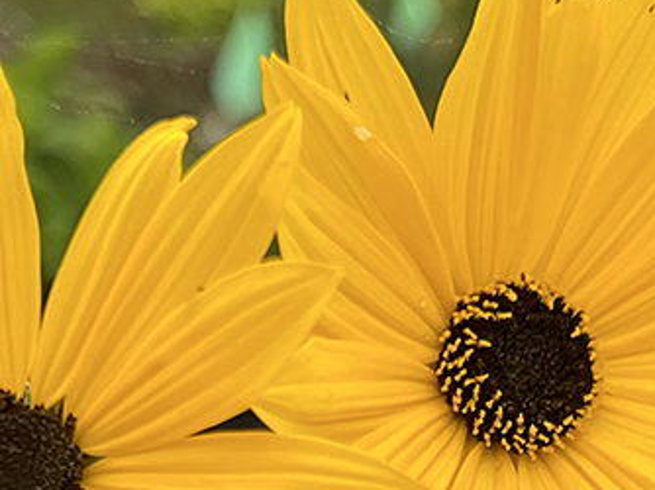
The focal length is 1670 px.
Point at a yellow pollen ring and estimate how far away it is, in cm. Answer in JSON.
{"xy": [518, 367], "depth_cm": 15.6}
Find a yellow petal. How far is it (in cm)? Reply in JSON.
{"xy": [493, 116], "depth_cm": 14.4}
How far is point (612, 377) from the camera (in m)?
0.16
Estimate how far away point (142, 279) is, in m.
0.13
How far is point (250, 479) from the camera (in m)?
0.13
